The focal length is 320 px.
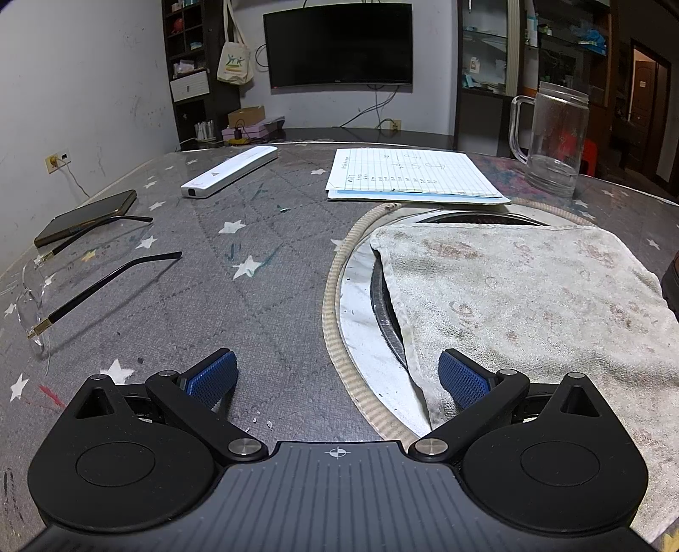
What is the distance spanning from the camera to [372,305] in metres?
0.185

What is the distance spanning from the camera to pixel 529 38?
1.254 m

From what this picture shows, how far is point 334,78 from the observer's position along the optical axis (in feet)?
6.064

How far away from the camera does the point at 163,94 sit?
65.49 inches

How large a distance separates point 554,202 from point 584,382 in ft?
1.008

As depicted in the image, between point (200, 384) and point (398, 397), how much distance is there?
8.6cm

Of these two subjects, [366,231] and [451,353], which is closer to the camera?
[451,353]

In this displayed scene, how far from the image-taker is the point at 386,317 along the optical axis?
0.177m

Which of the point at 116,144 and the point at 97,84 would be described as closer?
the point at 97,84

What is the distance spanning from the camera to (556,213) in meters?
0.275

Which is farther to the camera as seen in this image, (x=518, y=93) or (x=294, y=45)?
(x=294, y=45)

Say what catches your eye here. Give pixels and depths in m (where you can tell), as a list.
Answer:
- clear glass mug (552,136)
- stained white towel (531,297): 0.180 m
- shoe (671,285)
- dark phone (85,217): 0.297 m
- round metal inset (382,303): 0.186 m

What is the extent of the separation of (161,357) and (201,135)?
2.321 metres

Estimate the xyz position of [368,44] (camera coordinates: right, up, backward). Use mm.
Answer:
(204, 1540, -1653)

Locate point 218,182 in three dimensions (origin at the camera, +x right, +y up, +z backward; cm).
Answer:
(-13.2, 10.9, -32.5)

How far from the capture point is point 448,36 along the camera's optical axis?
4.965 feet

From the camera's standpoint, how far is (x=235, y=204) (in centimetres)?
29.8

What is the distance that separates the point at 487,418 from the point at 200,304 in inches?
6.76
